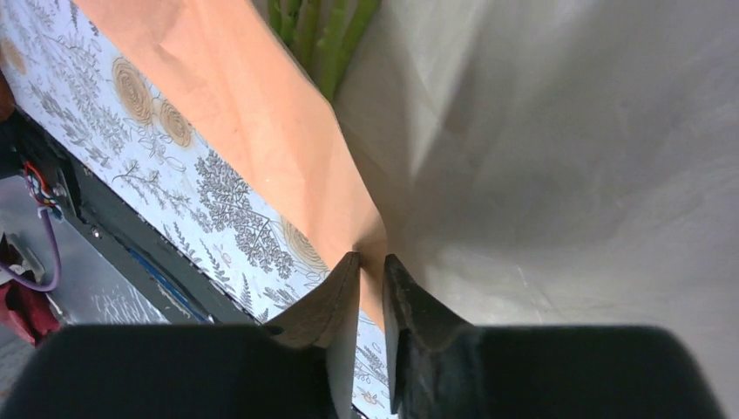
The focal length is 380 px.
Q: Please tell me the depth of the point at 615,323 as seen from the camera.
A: 12.1 cm
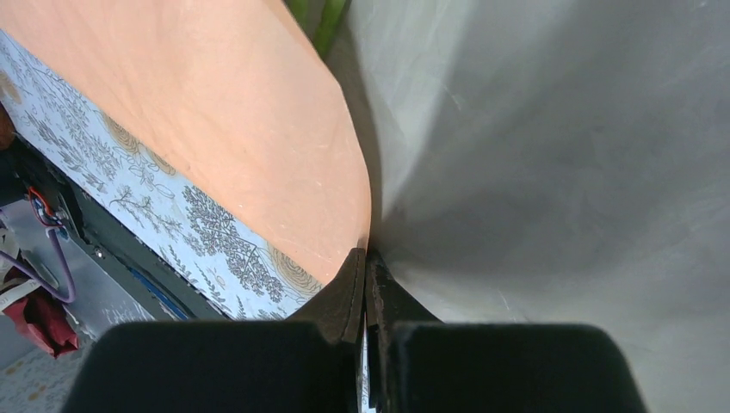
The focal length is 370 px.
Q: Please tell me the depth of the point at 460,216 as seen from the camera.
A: 11.9 cm
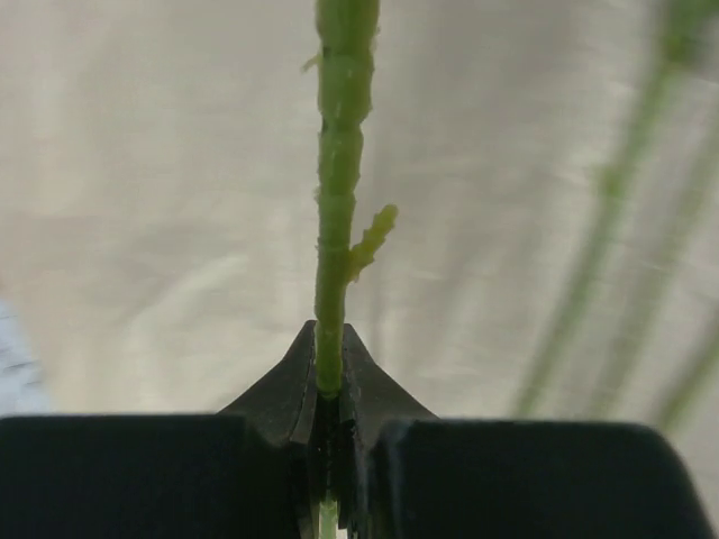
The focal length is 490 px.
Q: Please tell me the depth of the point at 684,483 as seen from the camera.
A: 3.3 cm
